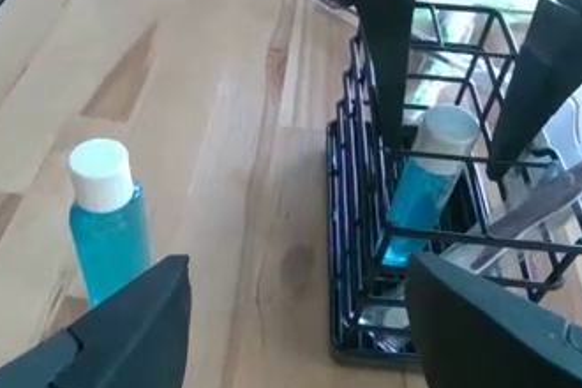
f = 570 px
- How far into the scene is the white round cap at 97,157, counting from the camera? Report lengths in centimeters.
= 21.6
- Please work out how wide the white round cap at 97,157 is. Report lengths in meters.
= 0.021
